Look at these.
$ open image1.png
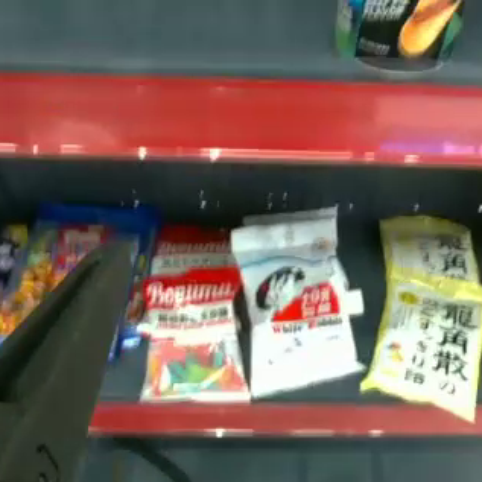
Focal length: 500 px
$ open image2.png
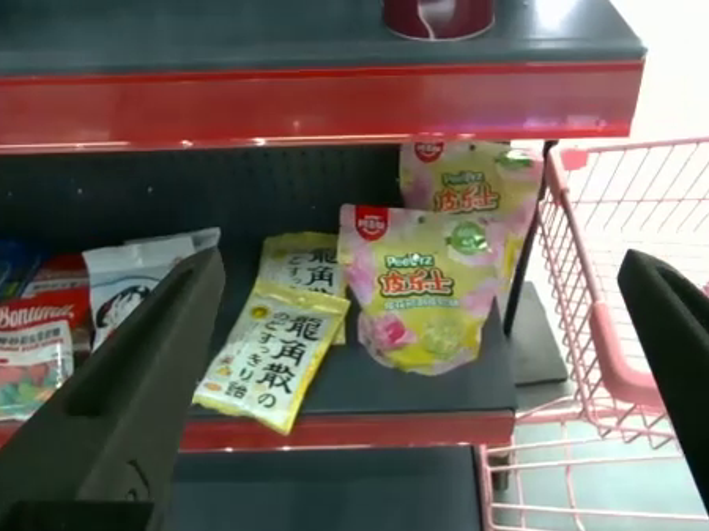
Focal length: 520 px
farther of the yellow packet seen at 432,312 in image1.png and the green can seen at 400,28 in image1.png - the yellow packet
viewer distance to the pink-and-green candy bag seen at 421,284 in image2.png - 55.6 cm
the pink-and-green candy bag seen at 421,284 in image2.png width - 15.7 cm
